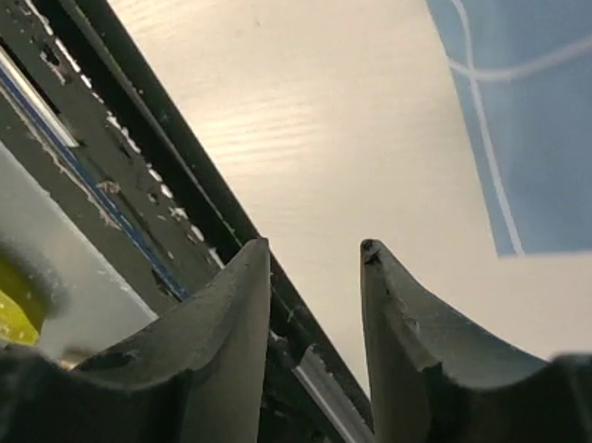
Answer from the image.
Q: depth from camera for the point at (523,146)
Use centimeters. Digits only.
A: 19.7
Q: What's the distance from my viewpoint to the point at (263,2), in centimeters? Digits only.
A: 20.4
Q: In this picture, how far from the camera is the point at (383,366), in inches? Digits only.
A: 3.7
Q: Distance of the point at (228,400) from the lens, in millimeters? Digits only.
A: 80
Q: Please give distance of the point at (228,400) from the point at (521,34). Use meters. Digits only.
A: 0.142
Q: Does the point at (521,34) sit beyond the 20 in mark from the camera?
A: no
